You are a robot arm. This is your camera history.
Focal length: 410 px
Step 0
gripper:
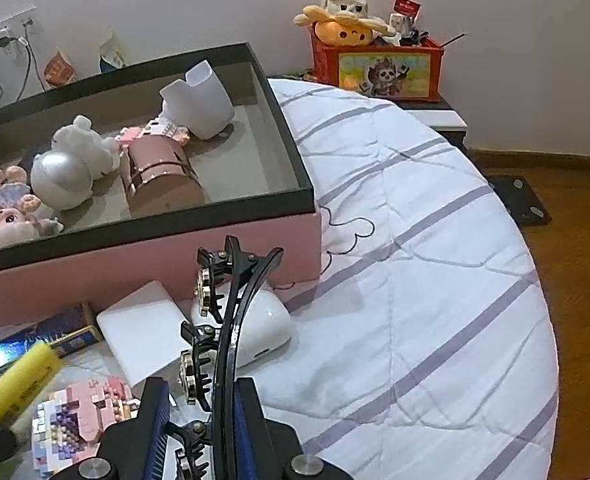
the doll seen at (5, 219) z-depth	215 mm
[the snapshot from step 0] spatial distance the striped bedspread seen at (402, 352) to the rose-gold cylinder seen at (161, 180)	156 mm
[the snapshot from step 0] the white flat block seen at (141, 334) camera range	178 mm
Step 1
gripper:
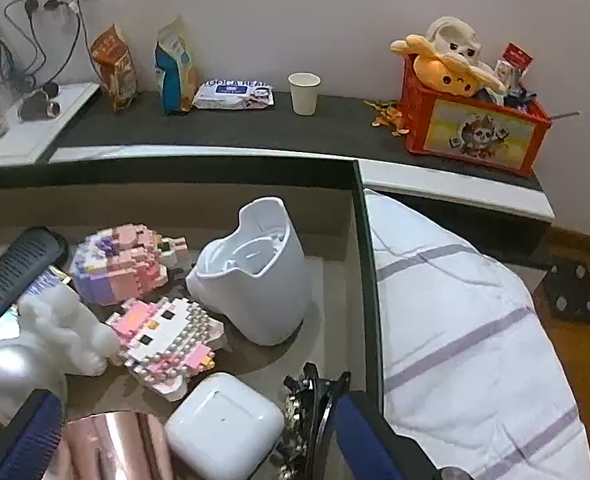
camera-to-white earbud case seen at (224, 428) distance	148 mm
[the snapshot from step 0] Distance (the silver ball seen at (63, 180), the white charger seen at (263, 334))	180 mm
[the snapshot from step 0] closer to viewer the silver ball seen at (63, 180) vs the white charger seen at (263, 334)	The white charger
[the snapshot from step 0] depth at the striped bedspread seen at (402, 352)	187 mm
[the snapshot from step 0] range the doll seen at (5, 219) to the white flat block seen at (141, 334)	134 mm
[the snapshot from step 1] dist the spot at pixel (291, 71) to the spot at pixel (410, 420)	1002 mm
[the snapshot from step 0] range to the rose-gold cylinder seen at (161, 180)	217 mm
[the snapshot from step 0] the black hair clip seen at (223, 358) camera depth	110 mm
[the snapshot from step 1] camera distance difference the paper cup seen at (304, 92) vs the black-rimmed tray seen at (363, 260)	741 mm
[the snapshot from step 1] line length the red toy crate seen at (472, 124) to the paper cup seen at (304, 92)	392 mm
